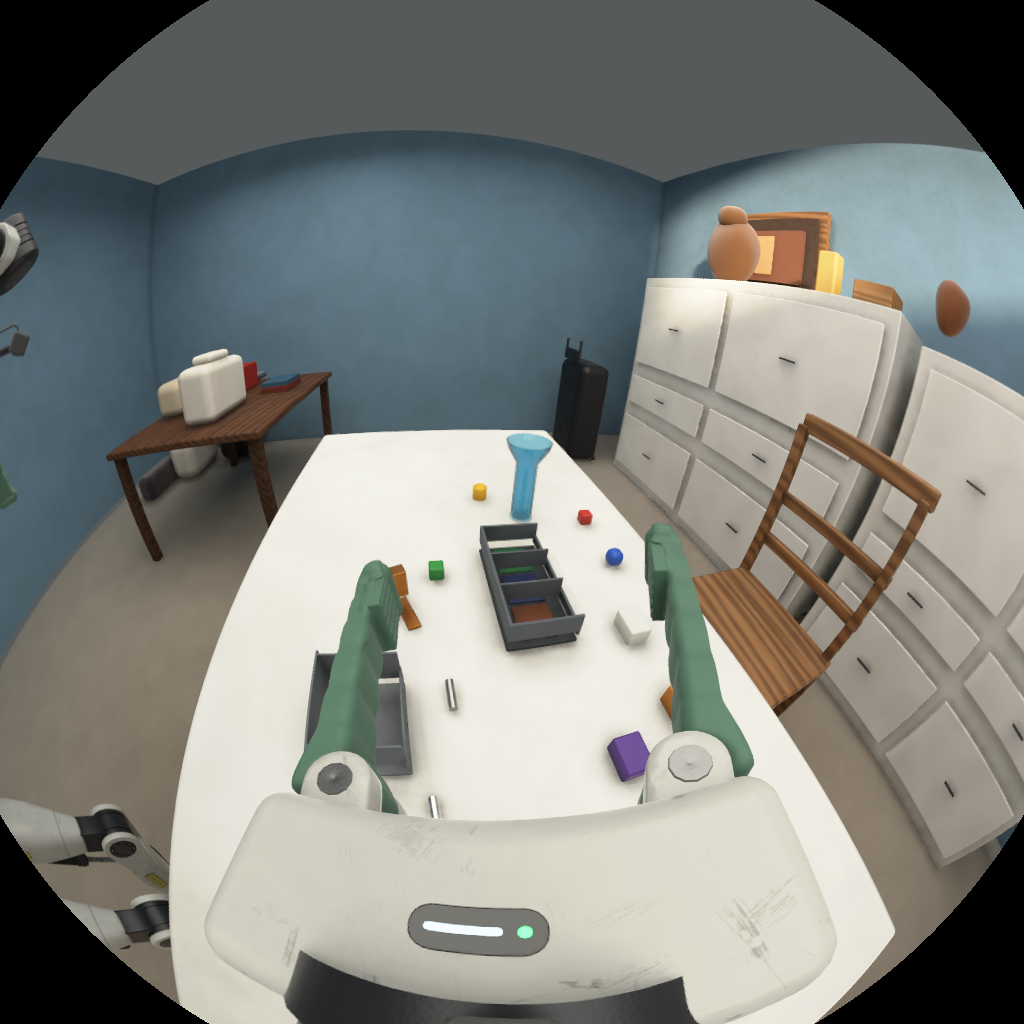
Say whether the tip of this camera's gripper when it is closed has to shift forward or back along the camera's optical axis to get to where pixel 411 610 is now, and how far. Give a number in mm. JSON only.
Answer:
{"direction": "forward", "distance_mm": 357}

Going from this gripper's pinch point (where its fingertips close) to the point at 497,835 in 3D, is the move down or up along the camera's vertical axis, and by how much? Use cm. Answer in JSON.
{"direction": "down", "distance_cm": 2.0}

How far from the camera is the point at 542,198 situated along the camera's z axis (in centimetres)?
236.7

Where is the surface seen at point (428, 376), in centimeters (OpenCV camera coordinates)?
(-77.0, -125.0, 308.9)

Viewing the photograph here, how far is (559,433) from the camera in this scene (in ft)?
10.34

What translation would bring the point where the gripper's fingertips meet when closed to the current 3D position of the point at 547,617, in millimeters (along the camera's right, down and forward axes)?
(52, 134, 363)

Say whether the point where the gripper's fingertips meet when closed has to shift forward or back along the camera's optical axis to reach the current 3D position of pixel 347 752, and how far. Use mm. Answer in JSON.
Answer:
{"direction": "back", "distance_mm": 108}

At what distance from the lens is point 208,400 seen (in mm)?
1246

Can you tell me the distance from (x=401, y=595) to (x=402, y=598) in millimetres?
31

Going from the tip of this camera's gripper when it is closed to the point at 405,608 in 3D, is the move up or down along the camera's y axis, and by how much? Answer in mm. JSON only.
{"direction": "down", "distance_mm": 122}

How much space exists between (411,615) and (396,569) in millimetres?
77

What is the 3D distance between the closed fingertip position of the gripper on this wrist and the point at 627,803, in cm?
35.3

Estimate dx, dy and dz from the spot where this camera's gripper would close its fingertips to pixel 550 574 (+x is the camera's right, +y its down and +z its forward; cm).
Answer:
(6.3, 7.7, 43.0)

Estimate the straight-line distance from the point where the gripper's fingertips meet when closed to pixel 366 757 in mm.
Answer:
112

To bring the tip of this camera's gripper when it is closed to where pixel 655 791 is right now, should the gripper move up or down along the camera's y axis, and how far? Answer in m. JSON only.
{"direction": "down", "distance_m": 0.023}

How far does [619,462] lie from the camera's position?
2998mm

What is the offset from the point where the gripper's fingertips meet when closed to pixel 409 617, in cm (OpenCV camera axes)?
(-16.0, 13.2, 34.4)

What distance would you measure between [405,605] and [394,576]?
6.8cm

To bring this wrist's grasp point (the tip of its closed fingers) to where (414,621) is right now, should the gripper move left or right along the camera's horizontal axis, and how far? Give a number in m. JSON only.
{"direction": "left", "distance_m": 0.151}

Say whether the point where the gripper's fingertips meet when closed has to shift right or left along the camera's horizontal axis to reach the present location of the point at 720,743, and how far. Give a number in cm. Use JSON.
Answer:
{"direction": "right", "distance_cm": 4.0}
